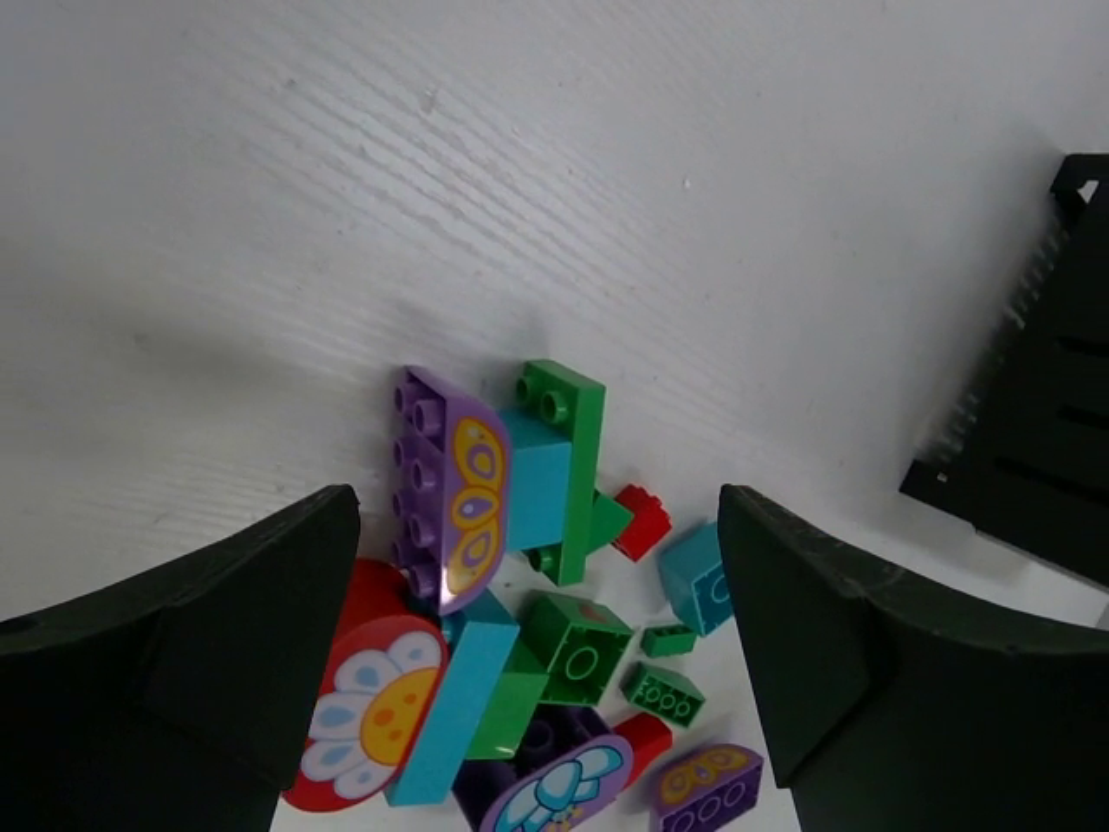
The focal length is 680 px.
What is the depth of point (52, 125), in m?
0.136
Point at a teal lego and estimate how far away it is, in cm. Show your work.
Location: (690, 571)
Edge pixels: (685, 537), (704, 636)
Size in the image = sqrt((704 - 685)^2 + (636 - 537)^2) = 101 px
Actual size: about 3.9 cm
Distance = focal length * actual size / size in the image = 680 * 3.9 / 101 = 26.3 cm
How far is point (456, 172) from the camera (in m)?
0.182
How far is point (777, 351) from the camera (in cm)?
26.9
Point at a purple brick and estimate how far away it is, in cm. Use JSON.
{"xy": [711, 787], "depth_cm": 30.8}
